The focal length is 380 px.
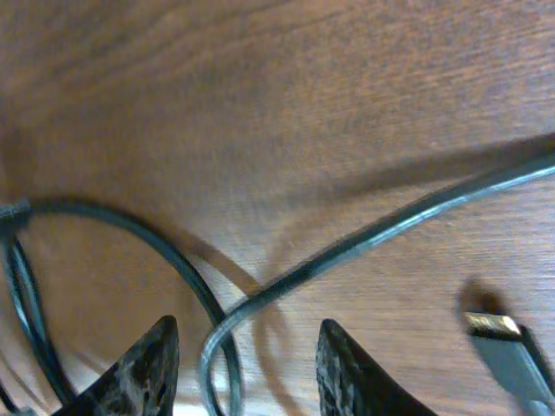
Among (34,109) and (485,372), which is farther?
(34,109)

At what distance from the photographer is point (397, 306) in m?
0.128

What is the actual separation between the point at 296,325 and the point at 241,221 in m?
0.046

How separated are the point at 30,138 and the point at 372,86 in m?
0.146

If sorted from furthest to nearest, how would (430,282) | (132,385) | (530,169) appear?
(430,282)
(530,169)
(132,385)

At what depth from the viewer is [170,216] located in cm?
14.7

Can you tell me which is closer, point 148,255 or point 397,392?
point 397,392

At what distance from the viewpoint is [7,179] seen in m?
0.173

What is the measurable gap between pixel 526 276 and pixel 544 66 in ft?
0.184

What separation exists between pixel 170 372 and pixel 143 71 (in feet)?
0.323

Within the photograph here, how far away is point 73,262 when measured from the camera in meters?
0.179

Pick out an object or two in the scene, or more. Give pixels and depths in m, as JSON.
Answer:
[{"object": "USB plug", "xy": [508, 353], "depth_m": 0.119}]

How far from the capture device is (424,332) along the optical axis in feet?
0.421

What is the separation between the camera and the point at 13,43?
142mm

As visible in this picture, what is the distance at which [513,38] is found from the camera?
0.302 feet

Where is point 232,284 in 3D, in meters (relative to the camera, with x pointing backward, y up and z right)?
(-0.149, -0.031, -0.018)

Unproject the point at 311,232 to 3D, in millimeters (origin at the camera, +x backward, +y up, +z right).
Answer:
(-128, -8, 11)

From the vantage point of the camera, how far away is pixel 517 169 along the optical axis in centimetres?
10.1
